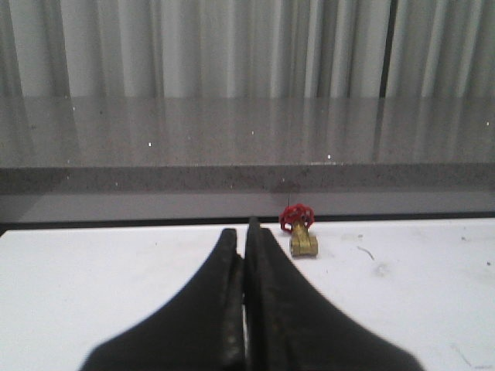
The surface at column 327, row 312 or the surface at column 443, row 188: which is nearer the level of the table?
the surface at column 443, row 188
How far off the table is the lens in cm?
26.8 centimetres
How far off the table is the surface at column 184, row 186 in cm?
6.2 centimetres
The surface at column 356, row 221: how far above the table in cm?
0.0 centimetres
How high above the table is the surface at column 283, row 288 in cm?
21.6 centimetres
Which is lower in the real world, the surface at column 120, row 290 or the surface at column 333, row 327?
the surface at column 120, row 290
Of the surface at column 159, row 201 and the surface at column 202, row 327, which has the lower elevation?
the surface at column 159, row 201
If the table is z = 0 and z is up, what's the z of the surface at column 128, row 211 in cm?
2.2 centimetres
